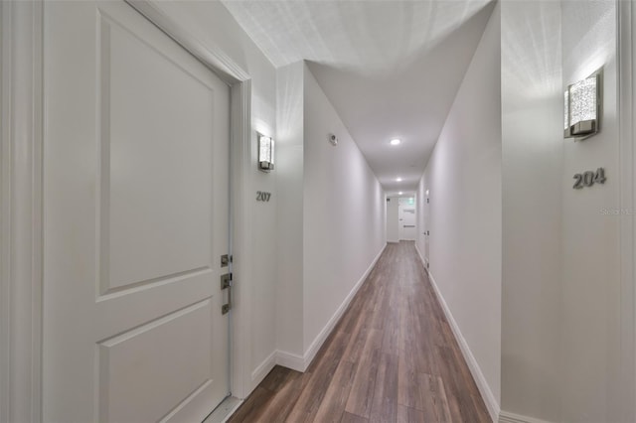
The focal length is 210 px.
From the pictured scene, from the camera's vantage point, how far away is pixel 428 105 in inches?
99.8

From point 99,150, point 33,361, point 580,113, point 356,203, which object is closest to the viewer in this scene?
point 33,361

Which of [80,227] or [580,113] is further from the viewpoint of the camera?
[580,113]

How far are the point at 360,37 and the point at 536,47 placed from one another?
105 centimetres

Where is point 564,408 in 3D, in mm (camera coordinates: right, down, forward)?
(1338, 1069, 1158)

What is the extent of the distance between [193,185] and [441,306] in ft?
11.3

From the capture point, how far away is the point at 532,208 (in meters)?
1.22

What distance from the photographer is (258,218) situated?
5.48 feet

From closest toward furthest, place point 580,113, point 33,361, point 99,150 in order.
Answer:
1. point 33,361
2. point 99,150
3. point 580,113

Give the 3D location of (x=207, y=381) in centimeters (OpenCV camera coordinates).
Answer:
(-71, 109, 136)

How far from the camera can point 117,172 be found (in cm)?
91

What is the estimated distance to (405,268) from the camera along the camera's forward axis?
5.46 meters

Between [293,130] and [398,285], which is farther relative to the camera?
[398,285]

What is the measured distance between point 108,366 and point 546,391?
2.20 m

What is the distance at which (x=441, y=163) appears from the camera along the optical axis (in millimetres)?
3258

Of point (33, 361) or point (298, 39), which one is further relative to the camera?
point (298, 39)

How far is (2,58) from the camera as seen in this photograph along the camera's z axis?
0.63 m

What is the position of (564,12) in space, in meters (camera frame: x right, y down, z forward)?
(1.35, -1.09, 1.17)

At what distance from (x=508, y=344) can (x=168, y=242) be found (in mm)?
2004

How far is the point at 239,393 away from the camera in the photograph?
59.6 inches

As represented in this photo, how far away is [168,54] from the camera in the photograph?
112 cm

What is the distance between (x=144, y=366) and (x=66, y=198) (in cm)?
84

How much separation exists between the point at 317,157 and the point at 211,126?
1.03 m
